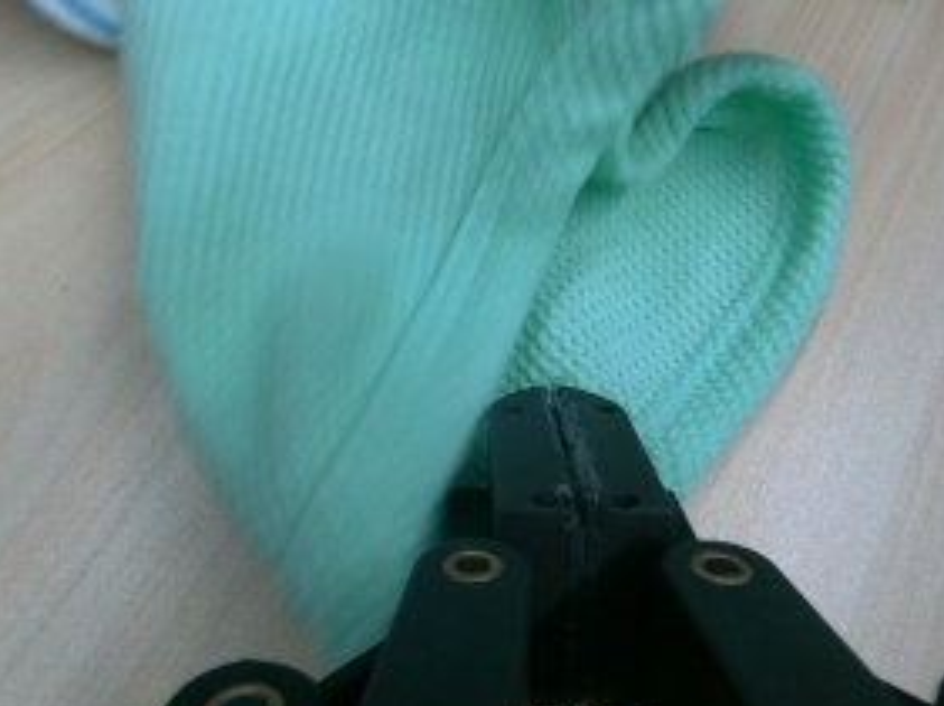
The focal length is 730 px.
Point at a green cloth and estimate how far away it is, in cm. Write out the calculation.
Position in the image: (468, 210)
Endpoints: (152, 329), (804, 329)
Apparent size = 804 − 152 = 652 px
Actual size ≈ 9.5 cm
Distance = focal length × actual size / apparent size = 730 × 9.5 / 652 = 10.6 cm
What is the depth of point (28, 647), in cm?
9.9
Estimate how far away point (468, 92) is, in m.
0.106
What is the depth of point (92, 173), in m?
0.124
